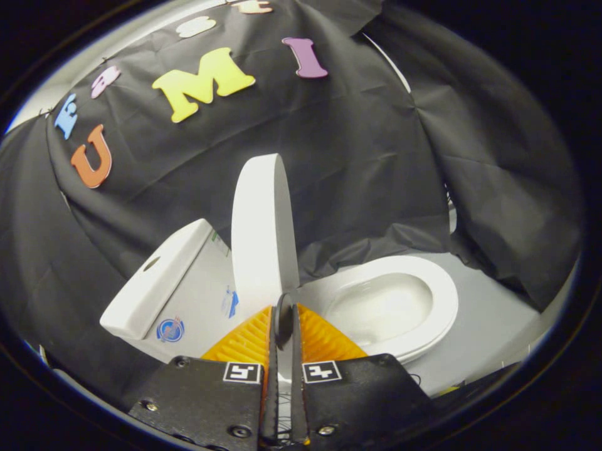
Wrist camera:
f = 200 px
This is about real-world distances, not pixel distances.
direct distance pixel x=352, y=106–pixel x=285, y=129: 16 inches
camera-to-pixel x=285, y=129 distance: 33 inches
pixel x=227, y=242 to pixel x=172, y=301 depth separation: 31 inches
est. distance pixel x=126, y=261 to pixel x=400, y=126: 69 inches
